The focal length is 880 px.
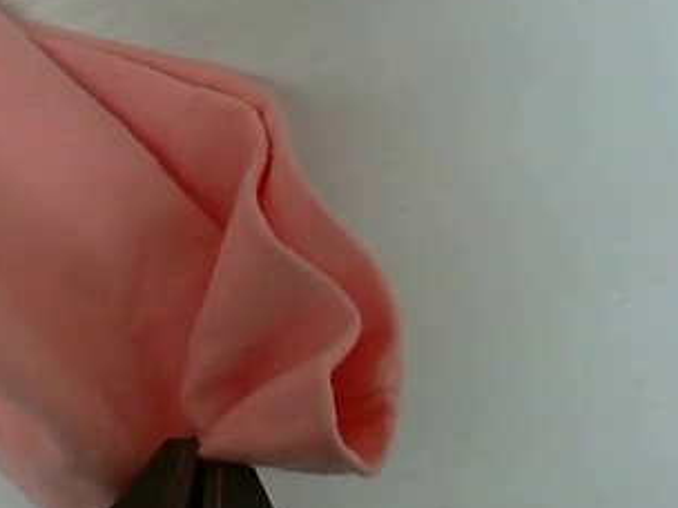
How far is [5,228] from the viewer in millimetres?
147

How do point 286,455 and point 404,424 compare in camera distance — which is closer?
point 286,455

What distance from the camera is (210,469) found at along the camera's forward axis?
132 millimetres

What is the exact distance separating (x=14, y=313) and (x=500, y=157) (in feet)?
0.31

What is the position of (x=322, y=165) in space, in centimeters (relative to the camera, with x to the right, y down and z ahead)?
(-0.3, -1.6, 16.7)

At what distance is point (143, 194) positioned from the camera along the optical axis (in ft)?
0.50

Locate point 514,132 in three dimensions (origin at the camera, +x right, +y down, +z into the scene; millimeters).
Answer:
(32, -22, 173)

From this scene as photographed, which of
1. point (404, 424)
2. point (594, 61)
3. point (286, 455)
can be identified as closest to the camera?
point (286, 455)

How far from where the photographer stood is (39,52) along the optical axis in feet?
0.46

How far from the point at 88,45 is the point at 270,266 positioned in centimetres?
4.8

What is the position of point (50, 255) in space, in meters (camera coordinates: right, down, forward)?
(-0.050, 0.000, 0.150)

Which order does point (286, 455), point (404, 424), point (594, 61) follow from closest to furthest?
1. point (286, 455)
2. point (594, 61)
3. point (404, 424)

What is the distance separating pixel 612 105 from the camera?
176mm

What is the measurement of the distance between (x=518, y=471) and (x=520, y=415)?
17mm

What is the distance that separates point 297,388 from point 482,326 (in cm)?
5.8

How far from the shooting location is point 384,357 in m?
0.18

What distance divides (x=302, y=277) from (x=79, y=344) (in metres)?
0.04

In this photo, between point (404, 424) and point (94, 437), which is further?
point (404, 424)

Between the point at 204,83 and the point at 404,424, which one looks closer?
the point at 204,83

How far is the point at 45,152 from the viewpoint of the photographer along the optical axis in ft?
0.48

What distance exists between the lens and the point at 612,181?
183mm

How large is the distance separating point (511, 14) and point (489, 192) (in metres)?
0.03

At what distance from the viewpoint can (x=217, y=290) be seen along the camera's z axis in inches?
6.00
